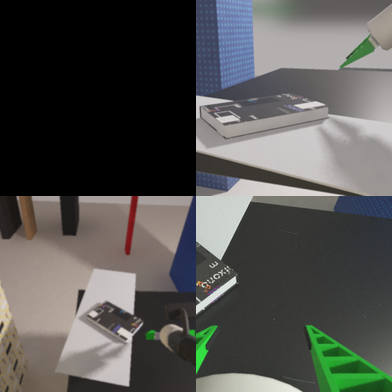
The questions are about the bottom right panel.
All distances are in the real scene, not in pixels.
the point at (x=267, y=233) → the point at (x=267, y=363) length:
22 centimeters.
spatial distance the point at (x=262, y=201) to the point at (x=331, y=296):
159 centimeters.
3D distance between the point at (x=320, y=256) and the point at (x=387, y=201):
95 centimeters.
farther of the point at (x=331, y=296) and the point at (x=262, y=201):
The point at (x=262, y=201).
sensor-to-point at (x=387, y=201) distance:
101 centimeters.
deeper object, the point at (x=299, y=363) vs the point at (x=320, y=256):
The point at (x=320, y=256).
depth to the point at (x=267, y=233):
32 centimeters.
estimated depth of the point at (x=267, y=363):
20 centimeters.
